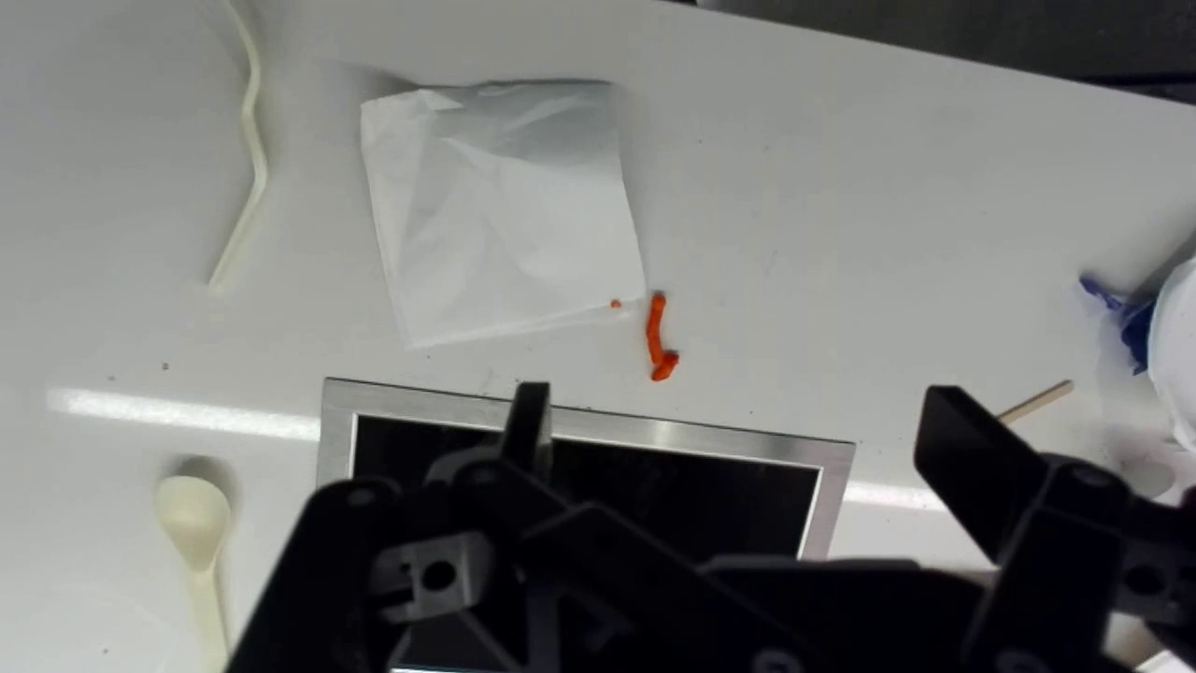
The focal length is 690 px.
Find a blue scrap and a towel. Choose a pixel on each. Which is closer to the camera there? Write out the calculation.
Blue scrap: pixel (1135, 331), depth ≈ 37.0 cm
Towel: pixel (509, 206), depth ≈ 33.3 cm
Comparison: 33.3 < 37.0
Closer: towel
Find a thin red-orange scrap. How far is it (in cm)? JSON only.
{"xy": [654, 331], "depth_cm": 35.4}
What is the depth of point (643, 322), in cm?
35.5
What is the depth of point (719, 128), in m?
0.333
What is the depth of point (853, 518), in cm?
39.7
